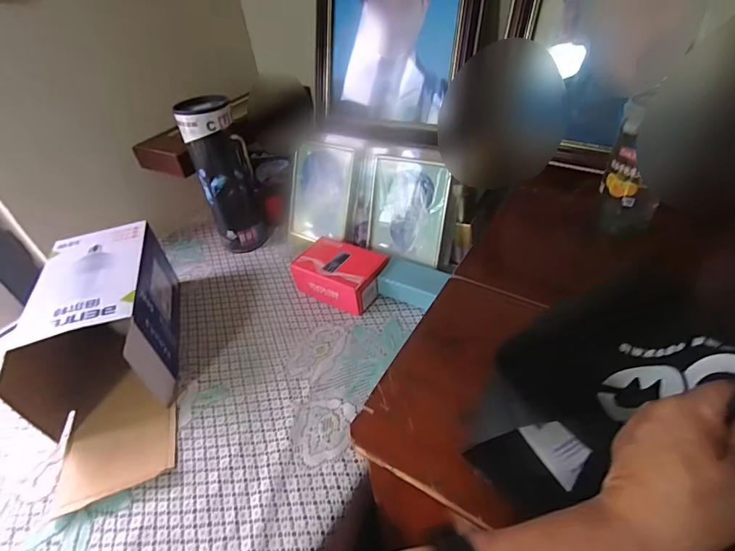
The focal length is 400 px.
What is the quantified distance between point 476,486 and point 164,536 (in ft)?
1.157

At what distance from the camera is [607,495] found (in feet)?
0.776

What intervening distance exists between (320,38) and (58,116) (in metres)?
0.513

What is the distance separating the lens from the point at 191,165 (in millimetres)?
751

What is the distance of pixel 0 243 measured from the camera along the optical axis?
796 mm

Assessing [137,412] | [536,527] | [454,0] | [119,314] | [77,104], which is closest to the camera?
[536,527]

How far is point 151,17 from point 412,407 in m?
1.032

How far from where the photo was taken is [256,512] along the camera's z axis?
44.5 cm

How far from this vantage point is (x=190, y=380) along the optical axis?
0.592 metres

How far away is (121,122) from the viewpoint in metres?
0.884

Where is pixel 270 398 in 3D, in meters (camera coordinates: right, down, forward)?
(-0.134, 0.169, 0.558)

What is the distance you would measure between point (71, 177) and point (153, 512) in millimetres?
676

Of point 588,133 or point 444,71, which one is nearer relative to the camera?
point 588,133

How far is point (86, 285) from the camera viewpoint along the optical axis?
558 millimetres

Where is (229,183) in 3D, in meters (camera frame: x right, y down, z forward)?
(-0.254, -0.169, 0.744)

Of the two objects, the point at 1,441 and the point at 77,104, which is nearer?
the point at 1,441

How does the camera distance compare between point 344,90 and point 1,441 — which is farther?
point 344,90

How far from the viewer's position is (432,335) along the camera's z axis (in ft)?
1.337

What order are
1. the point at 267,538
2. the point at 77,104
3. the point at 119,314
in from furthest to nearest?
1. the point at 77,104
2. the point at 119,314
3. the point at 267,538

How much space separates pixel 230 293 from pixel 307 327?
184mm

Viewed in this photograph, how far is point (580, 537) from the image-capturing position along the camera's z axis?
21.1 centimetres

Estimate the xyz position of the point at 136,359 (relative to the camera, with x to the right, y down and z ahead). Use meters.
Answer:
(-0.286, 0.104, 0.500)

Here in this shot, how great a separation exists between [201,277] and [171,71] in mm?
636
